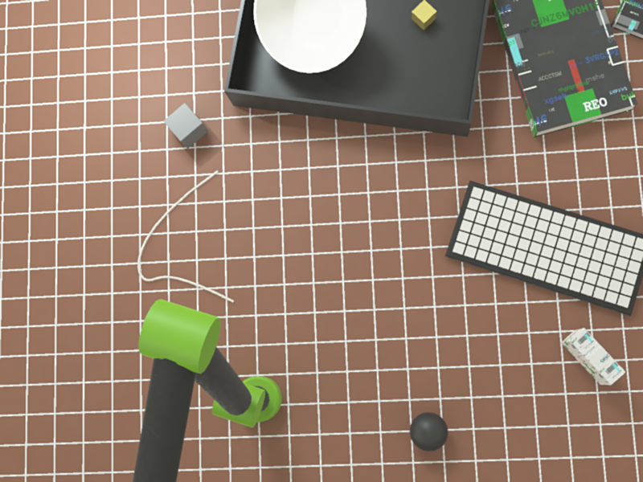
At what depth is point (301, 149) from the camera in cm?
140.6

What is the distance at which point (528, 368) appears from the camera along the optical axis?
1.314 m

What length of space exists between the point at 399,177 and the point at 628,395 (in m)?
0.497

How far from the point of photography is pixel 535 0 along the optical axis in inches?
54.15

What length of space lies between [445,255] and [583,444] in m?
0.360

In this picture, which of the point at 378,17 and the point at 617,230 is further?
the point at 378,17

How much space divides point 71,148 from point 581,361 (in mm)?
916

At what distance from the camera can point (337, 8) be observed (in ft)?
4.527

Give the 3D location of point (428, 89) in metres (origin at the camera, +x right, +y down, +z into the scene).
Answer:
(0.179, -0.253, 1.397)

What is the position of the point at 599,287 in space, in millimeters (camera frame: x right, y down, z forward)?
(434, 74, 1307)

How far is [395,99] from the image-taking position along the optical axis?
4.594ft

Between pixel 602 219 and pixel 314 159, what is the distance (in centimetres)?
47.7

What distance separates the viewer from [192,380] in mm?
781

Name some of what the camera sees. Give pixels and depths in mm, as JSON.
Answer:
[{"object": "keyboard", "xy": [548, 247], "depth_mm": 1324}, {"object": "ball", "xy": [428, 431], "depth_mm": 1256}]

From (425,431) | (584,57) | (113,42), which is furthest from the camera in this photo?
(113,42)

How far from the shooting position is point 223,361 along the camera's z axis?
90.3 centimetres

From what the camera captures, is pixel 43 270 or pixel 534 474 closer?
pixel 534 474

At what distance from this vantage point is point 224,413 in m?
1.154
